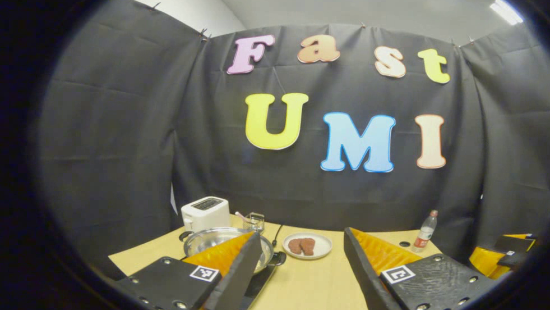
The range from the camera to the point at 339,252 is 24.5 inches.
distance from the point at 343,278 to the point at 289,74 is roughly 43.4 inches
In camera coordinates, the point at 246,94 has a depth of 38.7 inches.
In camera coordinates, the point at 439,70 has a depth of 23.9 inches.
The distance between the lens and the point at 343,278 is 17.2 inches.
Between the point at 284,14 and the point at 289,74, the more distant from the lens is the point at 284,14.
